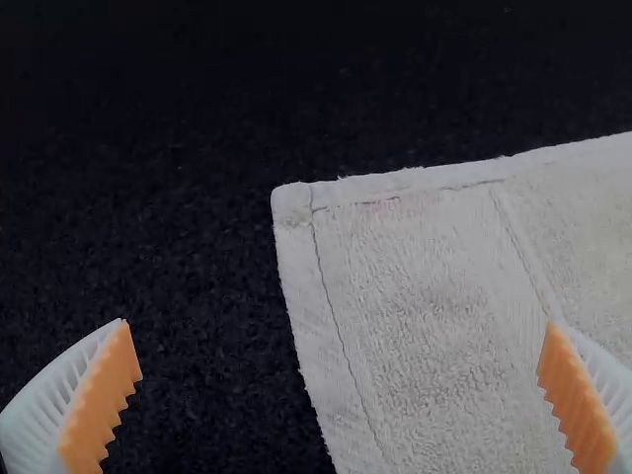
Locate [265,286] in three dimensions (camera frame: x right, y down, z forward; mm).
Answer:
(-25, 13, 170)

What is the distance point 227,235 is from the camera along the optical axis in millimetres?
176

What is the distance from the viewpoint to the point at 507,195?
196 mm

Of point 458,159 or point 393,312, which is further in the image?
point 458,159

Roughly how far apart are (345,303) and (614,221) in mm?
118

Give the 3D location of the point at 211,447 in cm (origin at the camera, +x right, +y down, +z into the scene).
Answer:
(-3.8, 5.7, 14.2)

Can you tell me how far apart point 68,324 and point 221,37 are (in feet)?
0.473

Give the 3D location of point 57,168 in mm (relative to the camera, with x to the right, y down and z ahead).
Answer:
(-111, -30, 182)

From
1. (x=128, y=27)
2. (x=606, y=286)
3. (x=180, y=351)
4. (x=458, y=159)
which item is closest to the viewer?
(x=180, y=351)

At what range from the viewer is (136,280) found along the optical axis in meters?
0.164

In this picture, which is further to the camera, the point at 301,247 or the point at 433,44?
the point at 433,44

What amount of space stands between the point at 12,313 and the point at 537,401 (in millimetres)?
178

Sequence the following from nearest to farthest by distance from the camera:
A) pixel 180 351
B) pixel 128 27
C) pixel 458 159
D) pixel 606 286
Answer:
pixel 180 351 < pixel 606 286 < pixel 458 159 < pixel 128 27

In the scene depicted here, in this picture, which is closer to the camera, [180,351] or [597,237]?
[180,351]

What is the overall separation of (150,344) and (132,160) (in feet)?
0.238

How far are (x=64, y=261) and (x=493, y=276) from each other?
5.79 inches

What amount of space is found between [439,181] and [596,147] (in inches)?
3.33

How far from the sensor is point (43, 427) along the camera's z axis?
81 mm

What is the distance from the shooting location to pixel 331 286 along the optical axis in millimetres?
170

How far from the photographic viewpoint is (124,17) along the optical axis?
230 mm

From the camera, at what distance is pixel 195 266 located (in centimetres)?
16.9

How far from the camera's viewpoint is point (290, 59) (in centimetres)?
22.1

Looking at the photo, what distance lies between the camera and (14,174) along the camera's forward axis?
0.178 meters
